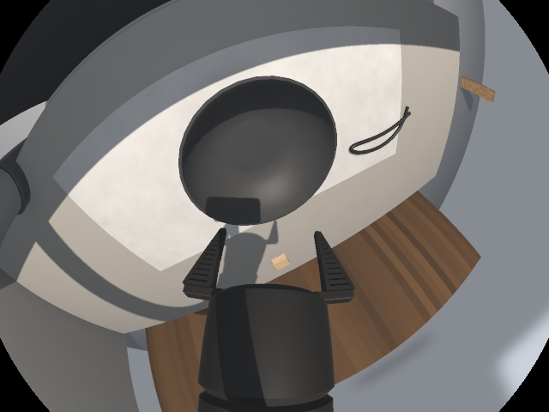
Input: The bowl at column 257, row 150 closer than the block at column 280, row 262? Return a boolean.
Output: True
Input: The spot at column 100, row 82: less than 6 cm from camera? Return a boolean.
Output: False
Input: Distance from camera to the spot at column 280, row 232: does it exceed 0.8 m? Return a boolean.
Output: False
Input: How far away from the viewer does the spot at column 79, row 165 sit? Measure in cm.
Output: Approximately 13.5 cm.
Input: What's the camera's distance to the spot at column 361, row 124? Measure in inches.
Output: Approximately 10.2 in.
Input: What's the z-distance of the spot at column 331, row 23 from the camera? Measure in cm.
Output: Approximately 14.2 cm.
